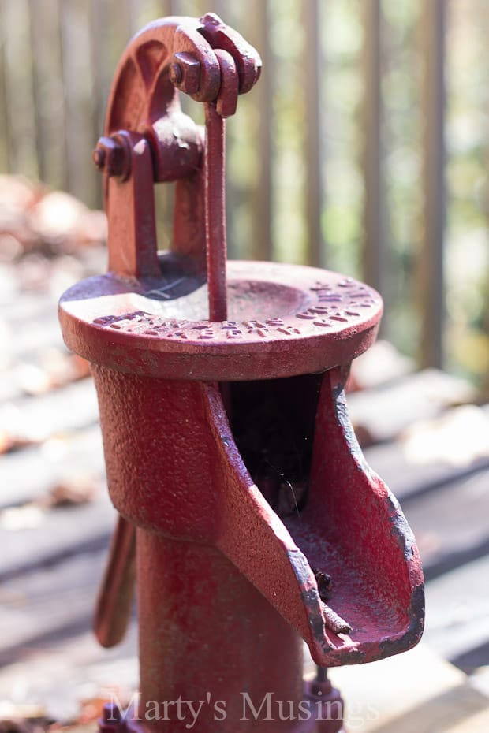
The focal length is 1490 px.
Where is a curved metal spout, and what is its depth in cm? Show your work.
Location: (252, 530)
Endpoints: (94, 371), (420, 619)
Size in the image = √((420 − 94)² + (619 − 371)²) = 410 px
Real size ≈ 20.5 cm
Depth = focal length × real size ÷ size in the image = 1490 × 20.5 ÷ 410 = 74.5 cm
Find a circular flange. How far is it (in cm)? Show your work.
Location: (232, 346)
Endpoints: (61, 327), (378, 320)
Size in the image = √((378 − 61)² + (327 − 320)²) = 317 px
Real size ≈ 16.0 cm
Depth = focal length × real size ÷ size in the image = 1490 × 16.0 ÷ 317 = 75.2 cm
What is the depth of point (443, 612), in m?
0.998
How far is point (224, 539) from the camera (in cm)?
75.3
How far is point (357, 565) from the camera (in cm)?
74.2
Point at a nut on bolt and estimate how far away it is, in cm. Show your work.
Location: (112, 158)
Endpoints: (98, 140), (127, 176)
Size in the image = √((127 − 98)² + (176 − 140)²) = 46 px
Real size ≈ 2.5 cm
Depth = focal length × real size ÷ size in the image = 1490 × 2.5 ÷ 46 = 81.0 cm
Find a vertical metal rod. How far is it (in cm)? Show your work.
Location: (215, 213)
Endpoints: (214, 104), (217, 320)
Size in the image = √((217 − 214)² + (320 − 104)²) = 216 px
Real size ≈ 11.0 cm
Depth = focal length × real size ÷ size in the image = 1490 × 11.0 ÷ 216 = 75.9 cm
